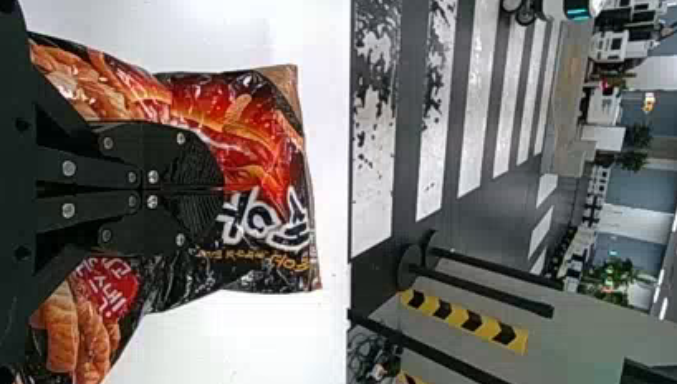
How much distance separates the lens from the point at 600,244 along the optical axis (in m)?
11.377

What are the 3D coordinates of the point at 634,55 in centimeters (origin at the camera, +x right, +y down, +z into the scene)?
(603.7, -278.8, 725.8)

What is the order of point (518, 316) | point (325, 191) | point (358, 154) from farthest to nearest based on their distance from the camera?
point (518, 316) → point (358, 154) → point (325, 191)

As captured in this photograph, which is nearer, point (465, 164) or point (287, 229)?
point (287, 229)

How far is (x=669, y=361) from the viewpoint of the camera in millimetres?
1861

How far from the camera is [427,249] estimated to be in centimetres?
265.7

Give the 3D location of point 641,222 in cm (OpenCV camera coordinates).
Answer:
(902.7, 91.4, 1065.7)

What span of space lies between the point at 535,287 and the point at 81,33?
2.827 meters

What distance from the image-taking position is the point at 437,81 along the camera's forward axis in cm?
235.5

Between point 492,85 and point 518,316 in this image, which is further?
point 492,85

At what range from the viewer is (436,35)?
2229mm

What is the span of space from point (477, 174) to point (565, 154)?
3213 millimetres

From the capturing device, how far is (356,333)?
2.106m

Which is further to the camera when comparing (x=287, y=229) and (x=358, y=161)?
(x=358, y=161)

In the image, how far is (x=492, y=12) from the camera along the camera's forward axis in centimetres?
289.5

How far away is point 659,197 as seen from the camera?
33.850ft

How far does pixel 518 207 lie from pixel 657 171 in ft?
28.103

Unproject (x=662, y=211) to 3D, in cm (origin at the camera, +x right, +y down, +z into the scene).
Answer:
(935.0, 54.9, 1031.4)

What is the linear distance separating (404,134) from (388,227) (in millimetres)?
567

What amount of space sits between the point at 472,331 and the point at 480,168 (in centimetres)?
167.4

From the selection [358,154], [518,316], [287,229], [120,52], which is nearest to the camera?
[287,229]

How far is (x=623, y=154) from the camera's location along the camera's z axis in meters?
10.651

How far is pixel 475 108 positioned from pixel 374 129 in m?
1.509
